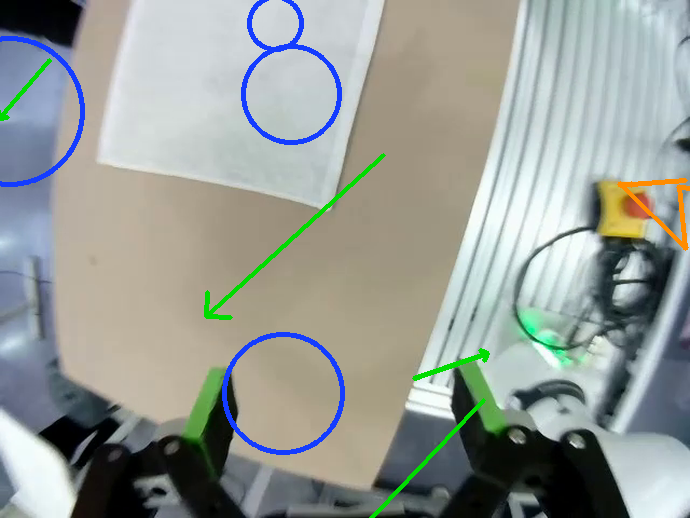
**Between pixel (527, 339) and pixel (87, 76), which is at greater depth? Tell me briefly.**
I'd go with pixel (527, 339).

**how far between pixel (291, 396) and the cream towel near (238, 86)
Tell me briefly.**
Just about 410 millimetres.

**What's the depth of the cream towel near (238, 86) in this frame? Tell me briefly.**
Roughly 418 millimetres.

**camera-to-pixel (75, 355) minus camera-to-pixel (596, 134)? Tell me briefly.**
Pixel (75, 355) sits 81 millimetres further back.

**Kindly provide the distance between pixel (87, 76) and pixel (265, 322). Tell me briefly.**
447 millimetres or so.

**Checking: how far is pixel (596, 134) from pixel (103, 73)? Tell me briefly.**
My estimate is 736 millimetres.

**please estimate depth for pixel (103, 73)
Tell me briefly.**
The camera is 431 millimetres from pixel (103, 73).

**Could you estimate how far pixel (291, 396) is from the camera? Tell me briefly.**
It's about 522 millimetres away.

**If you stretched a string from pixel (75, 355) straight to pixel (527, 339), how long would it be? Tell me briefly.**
Best guess: 783 millimetres.

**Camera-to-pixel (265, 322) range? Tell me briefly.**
Roughly 495 millimetres from the viewpoint.

